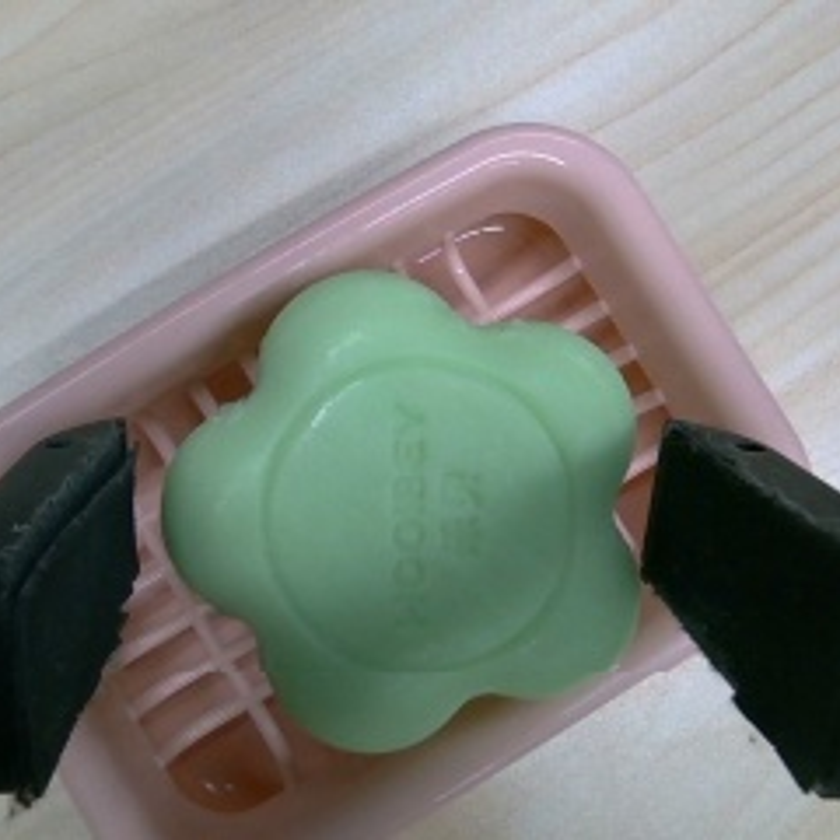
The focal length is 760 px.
Let's figure out how wide the green soap at (390, 498) is. I need it in centimetres.
Answer:
4.9
What distance separates the green soap at (390, 498) from the camera (centimetres)?
Answer:
8.2
How far from the camera would you say the pink soap dish at (512, 222) is (centimetres)?
Answer:
13.4
